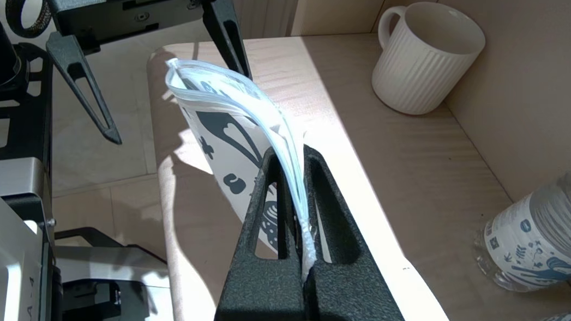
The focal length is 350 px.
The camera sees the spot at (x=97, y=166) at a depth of one hundred seventeen centimetres.
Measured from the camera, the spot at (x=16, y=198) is thirty-eight centimetres away.
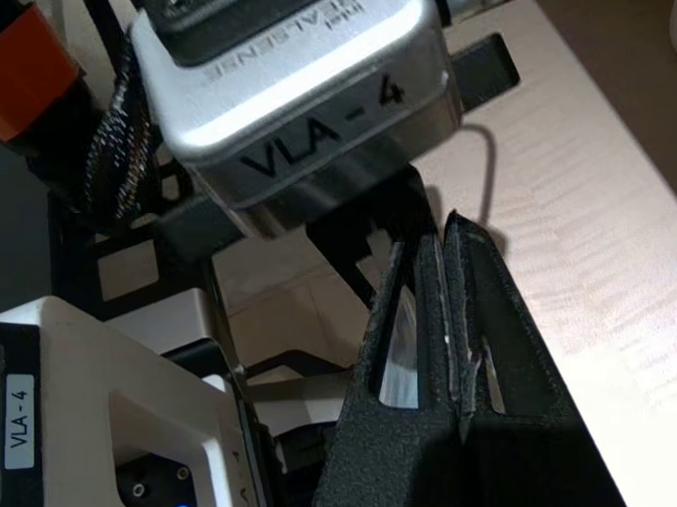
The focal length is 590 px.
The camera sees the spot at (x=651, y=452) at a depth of twenty-nine centimetres.
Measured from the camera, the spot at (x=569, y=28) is forty-three centimetres away.
